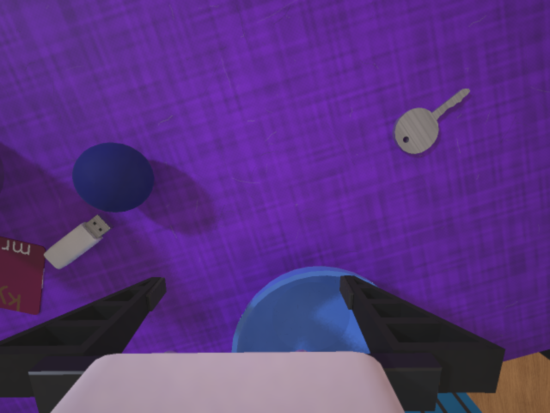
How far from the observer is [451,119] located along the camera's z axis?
0.167 metres

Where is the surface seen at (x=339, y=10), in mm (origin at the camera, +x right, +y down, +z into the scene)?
(38, -116, 153)

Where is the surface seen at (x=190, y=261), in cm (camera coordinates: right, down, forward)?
(-6.0, 3.9, 18.2)

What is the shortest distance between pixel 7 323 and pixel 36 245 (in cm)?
6.8

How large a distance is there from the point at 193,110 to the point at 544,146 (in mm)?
233

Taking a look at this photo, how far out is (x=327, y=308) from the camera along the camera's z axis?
188mm

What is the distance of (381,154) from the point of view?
0.171 meters

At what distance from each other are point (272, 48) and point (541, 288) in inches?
10.22

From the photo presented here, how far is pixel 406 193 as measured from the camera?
0.579 ft

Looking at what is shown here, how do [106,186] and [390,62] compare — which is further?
[390,62]

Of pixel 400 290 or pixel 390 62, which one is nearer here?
pixel 390 62

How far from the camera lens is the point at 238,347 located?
0.520ft

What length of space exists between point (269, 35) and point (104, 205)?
0.442ft

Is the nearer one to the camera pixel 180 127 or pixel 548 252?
pixel 180 127

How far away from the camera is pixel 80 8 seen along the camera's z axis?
148 millimetres

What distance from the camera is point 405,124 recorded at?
0.164m

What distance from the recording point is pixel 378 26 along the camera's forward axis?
0.155 metres

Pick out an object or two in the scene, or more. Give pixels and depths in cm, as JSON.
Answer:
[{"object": "key", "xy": [421, 126], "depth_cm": 16.4}, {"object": "ball", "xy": [113, 177], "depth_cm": 13.2}, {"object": "plug", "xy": [78, 241], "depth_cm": 16.8}]
